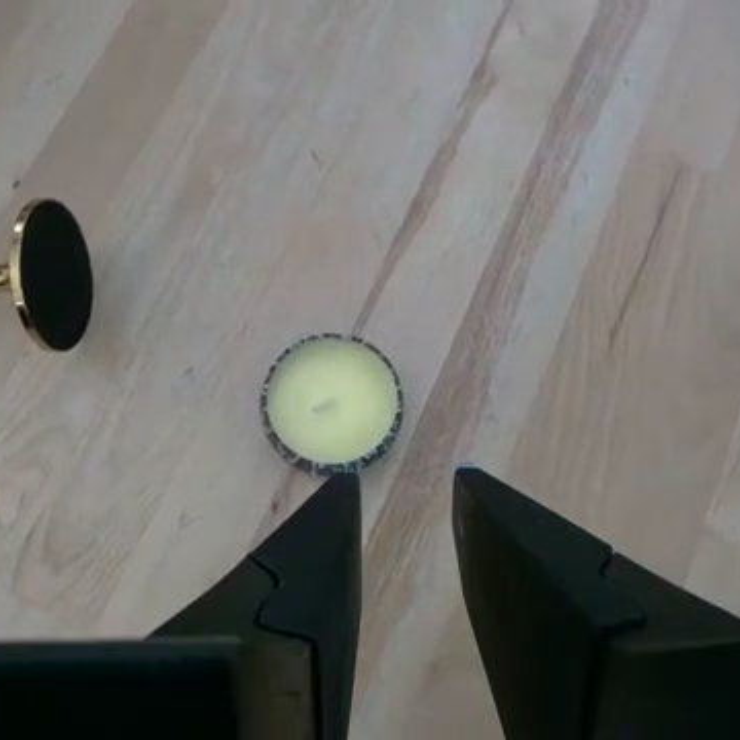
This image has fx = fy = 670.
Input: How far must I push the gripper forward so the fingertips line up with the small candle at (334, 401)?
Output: 17.2 centimeters
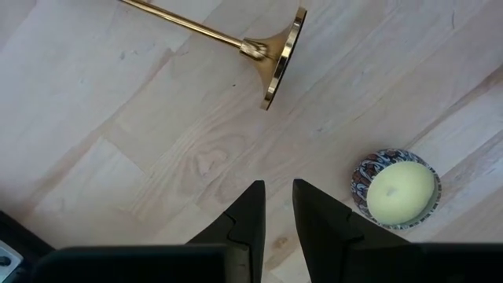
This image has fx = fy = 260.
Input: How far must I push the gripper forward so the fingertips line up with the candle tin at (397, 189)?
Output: 7.8 centimeters
